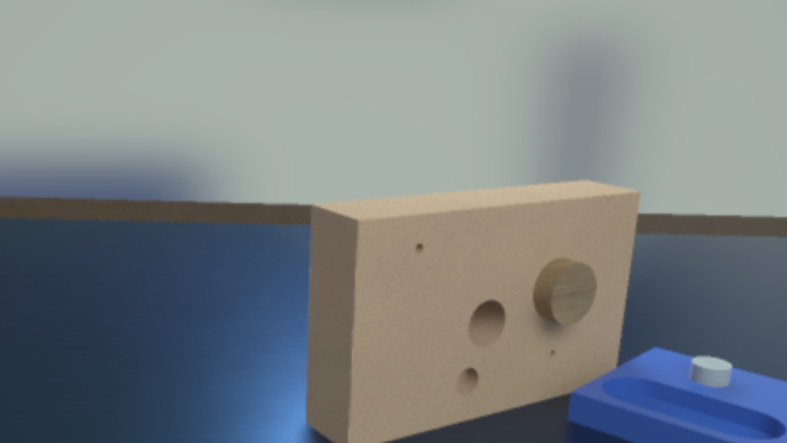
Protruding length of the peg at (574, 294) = 1.4 centimeters
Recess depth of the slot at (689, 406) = 1.1 centimeters
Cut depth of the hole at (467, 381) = 0.9 centimeters
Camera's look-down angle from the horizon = 12 degrees
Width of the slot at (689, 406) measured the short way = 4.4 centimeters
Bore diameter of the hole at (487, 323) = 2.7 centimeters
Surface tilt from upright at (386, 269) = 0 degrees
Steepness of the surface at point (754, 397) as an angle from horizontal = 0 degrees
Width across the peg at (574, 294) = 3.7 centimeters
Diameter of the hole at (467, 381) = 1.6 centimeters
